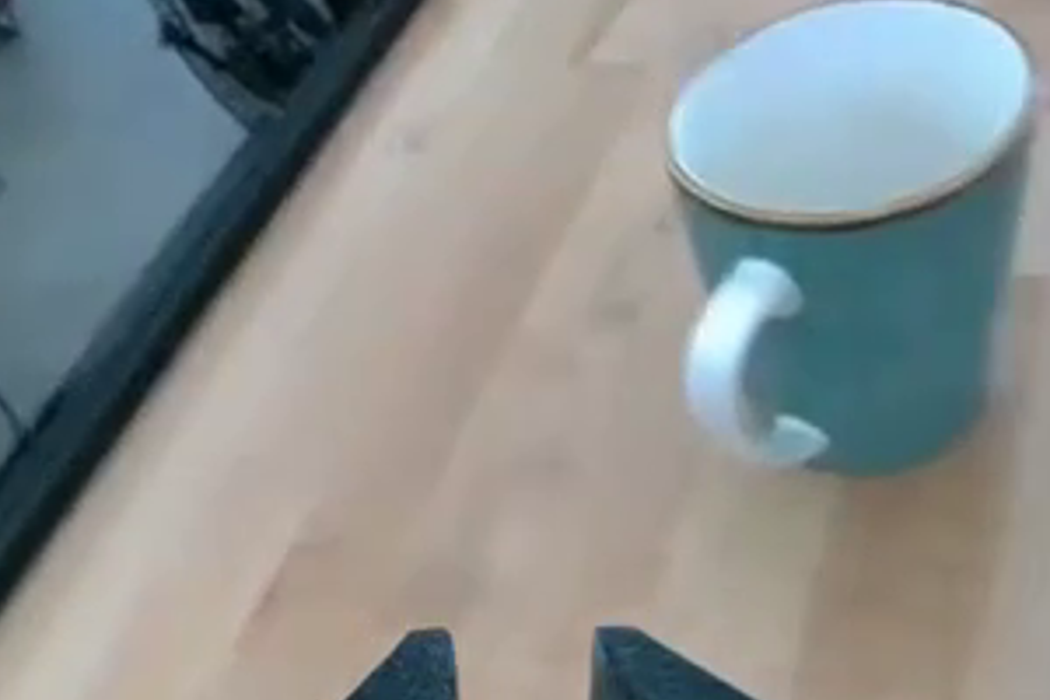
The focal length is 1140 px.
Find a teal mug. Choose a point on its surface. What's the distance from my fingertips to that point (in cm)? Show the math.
Where the fingertips would meet: at (513, 665), depth ≈ 11.0 cm
Teal mug: at (845, 155), depth ≈ 28.7 cm
Forward = object depth − fingertip depth = 28.7 − 11.0 = 17.7 cm
Right of the fingertips ≈ 10.1 cm
Down from the fingertips ≈ -9.8 cm
Total distance = √(forward² + right² + down²) = √(17.7² + 10.1² + (-9.8)²) = 22.6 cm
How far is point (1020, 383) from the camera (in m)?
0.366
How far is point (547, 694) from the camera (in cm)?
35.7
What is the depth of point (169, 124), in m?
2.606
